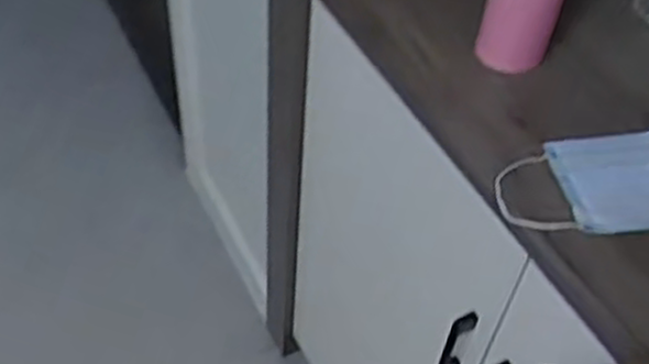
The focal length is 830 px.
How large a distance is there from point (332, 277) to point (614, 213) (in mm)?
578

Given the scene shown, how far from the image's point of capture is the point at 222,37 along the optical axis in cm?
150.7

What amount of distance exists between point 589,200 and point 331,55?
325 millimetres

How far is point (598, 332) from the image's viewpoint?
680mm

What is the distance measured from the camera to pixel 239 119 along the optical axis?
1.671 metres

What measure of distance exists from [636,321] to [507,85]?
237 millimetres

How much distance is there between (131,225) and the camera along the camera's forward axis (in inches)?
71.23

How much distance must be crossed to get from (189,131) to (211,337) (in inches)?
17.08

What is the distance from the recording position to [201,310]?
5.683 ft

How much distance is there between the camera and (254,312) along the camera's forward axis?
1.654 m

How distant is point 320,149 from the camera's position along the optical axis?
1099mm

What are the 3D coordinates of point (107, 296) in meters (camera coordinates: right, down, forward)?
(-0.484, 0.256, 1.803)

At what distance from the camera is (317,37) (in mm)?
939

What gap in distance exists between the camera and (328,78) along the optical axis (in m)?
0.971

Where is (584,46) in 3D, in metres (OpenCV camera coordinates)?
(0.234, -0.126, 0.826)

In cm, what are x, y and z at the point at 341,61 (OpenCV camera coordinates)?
(1.5, -13.1, 91.4)
